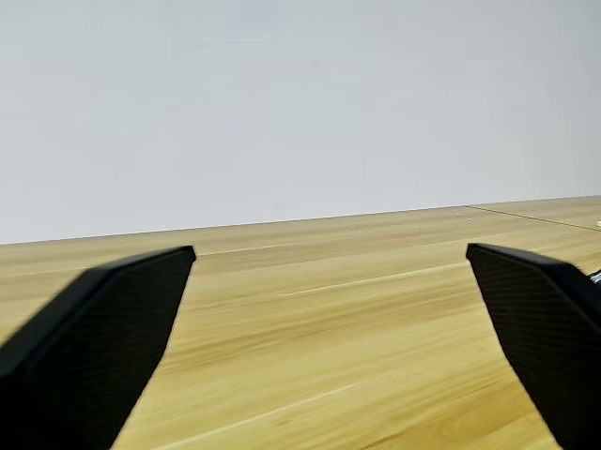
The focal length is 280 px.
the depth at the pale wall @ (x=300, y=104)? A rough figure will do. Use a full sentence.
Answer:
The camera sees the pale wall @ (x=300, y=104) at a depth of 635 mm.
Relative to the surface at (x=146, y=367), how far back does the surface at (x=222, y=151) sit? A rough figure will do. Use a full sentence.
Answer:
Seen from the camera, the surface at (x=222, y=151) lies further off than the surface at (x=146, y=367) by about 542 mm.
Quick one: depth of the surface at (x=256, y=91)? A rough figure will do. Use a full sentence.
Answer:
Measured from the camera, the surface at (x=256, y=91) is 597 mm away.
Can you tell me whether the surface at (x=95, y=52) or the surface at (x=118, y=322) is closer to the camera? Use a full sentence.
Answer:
From the camera's viewpoint, the closer of the surface at (x=95, y=52) and the surface at (x=118, y=322) is the surface at (x=118, y=322).
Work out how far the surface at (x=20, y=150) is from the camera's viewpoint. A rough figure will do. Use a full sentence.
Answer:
The surface at (x=20, y=150) has a depth from the camera of 504 mm.
